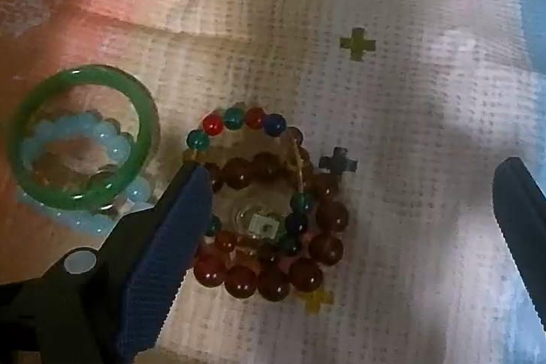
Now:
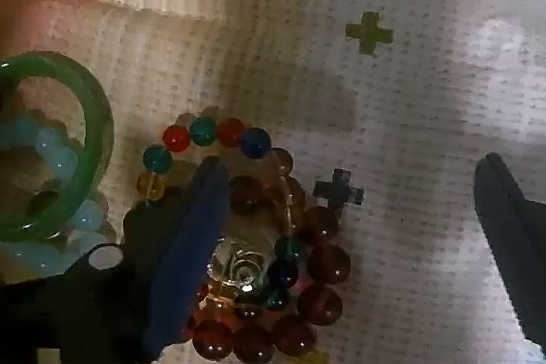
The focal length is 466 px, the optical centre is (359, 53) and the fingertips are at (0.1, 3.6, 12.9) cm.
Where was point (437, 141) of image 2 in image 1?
[412, 121]
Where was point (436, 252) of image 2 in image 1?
[415, 206]
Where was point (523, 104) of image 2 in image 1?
[477, 91]
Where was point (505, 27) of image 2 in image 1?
[461, 35]
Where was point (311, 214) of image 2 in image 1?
[317, 177]
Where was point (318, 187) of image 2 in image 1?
[322, 160]
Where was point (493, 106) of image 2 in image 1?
[453, 93]
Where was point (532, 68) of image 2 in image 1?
[483, 63]
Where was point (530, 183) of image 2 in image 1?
[487, 150]
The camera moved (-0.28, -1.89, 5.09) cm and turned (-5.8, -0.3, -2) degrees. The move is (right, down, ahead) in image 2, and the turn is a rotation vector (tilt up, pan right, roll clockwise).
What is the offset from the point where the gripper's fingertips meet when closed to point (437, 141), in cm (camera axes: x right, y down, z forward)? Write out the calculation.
Match in image 1: (412, 121)
Lens distortion: small
Without the rotation = (412, 121) rotated by (5.8, 0.3, 2) degrees = (412, 75)
Shift in y = 75 - 141 = -66 px
Pixels from centre = 75 - 53 = 22 px
Depth = (focal length * move down - pixels from centre * move ahead) / shift = (466 * (-1.89) - 22 * 5.09) / (-66) = (-880.74 - 111.98) / (-66) = -992.72 / (-66) = 15.0 cm
Right of the camera = (x - centre x) * depth / focal length = (437 - 359) * 15.0 / 466 = 2.5 cm
Down from the camera = (y - centre y) * depth / focal length = (141 - 53) * 15.0 / 466 = 2.8 cm
From the fingertips = (right, down, depth) - fingertips = (2.5, 2.8, 15.0) - (0.1, 3.6, 12.9) = (2.4, -0.8, 2.1) cm
Would the fingertips close on that exact spot? no
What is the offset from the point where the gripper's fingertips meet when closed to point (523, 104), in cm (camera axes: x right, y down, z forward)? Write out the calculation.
Match in image 1: (477, 91)
Lens distortion: small
Without the rotation = (477, 91) rotated by (5.8, 0.3, 2) degrees = (479, 48)
Shift in y = 48 - 104 = -56 px
Pixels from centre = 48 - 53 = -5 px
Depth = (focal length * move down - pixels from centre * move ahead) / shift = (466 * (-1.89) - (-5) * 5.09) / (-56) = (-880.74 - (-25.45)) / (-56) = -855.29 / (-56) = 15.3 cm
Right of the camera ≈ 5.7 cm
Down from the camera ≈ 1.8 cm
From the fingertips = (right, down, depth) - fingertips = (5.7, 1.8, 15.3) - (0.1, 3.6, 12.9) = (5.6, -1.8, 2.4) cm
Would the fingertips close on that exact spot? no
